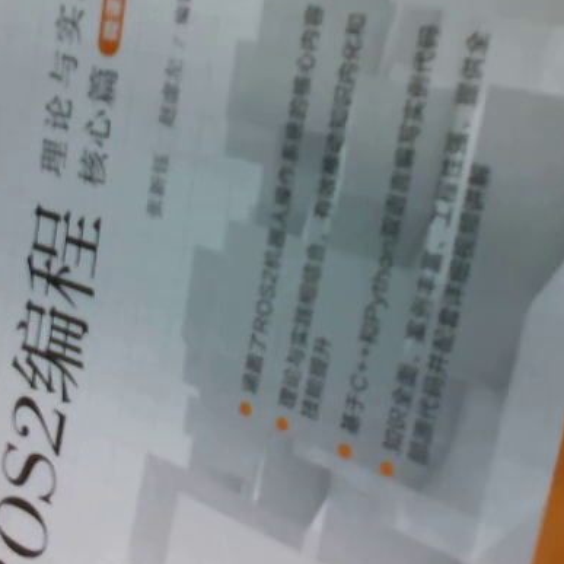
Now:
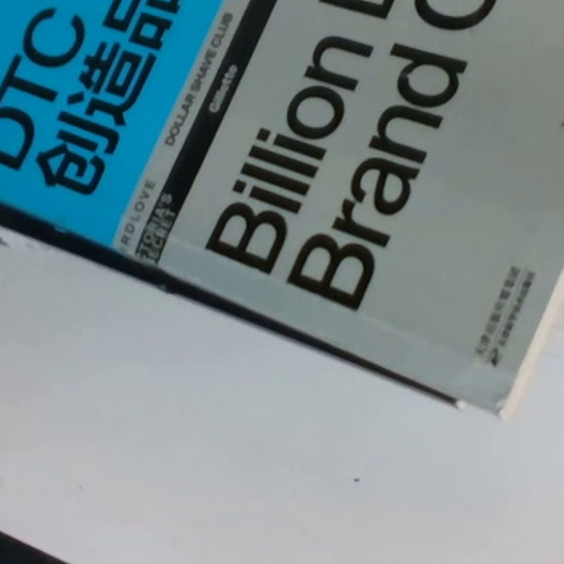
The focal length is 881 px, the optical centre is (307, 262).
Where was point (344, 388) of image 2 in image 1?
out of view
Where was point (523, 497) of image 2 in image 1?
out of view
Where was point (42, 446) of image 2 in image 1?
out of view
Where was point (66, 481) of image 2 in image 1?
out of view
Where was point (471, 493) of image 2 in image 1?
out of view
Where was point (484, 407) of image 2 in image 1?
out of view
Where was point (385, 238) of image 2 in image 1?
out of view
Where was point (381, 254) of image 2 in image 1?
out of view
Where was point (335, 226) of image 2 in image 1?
out of view
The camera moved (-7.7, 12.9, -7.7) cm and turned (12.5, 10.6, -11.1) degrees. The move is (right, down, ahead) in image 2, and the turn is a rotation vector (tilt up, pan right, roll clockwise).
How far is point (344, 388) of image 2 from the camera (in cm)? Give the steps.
Same point in image 1: out of view, so can't triangulate
Estimated depth ≈ 34.2 cm
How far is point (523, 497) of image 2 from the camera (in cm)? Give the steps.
Same point in image 1: out of view, so can't triangulate
Estimated depth ≈ 31.6 cm
